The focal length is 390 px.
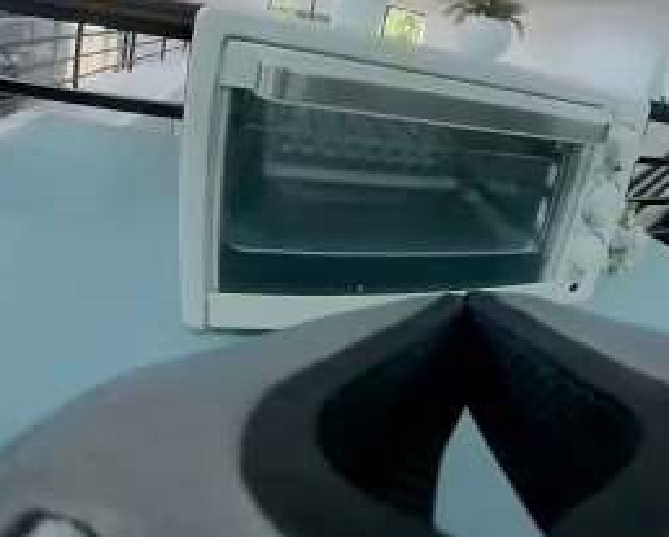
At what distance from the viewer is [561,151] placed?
0.336 meters

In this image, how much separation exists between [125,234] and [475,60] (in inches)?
17.30

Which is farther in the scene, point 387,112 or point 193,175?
point 193,175

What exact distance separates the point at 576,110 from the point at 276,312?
12.47 inches

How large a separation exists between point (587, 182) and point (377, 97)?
237mm

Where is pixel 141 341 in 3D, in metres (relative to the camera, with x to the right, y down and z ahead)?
(-0.164, 0.068, 0.360)

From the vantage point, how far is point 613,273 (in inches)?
20.13

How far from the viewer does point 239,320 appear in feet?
1.161

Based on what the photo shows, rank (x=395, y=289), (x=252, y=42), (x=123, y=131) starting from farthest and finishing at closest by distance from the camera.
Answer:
(x=123, y=131) > (x=395, y=289) > (x=252, y=42)

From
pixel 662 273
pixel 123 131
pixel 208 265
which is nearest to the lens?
pixel 208 265

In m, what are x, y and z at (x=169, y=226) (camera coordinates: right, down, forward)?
(-0.207, -0.042, 0.517)

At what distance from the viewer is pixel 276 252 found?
0.346 meters

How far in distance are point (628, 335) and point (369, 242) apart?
0.301 meters

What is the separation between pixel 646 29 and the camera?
3.099m

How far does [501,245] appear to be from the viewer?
40.1 cm

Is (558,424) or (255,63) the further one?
(255,63)

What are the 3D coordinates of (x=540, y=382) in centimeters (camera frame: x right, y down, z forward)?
(3.9, 2.6, 7.7)

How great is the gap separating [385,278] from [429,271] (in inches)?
1.78

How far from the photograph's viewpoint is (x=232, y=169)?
30.2 centimetres

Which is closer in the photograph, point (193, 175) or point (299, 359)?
point (299, 359)

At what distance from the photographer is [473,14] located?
0.330m

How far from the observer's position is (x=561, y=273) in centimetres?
38.8

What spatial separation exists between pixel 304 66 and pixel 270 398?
0.224 meters
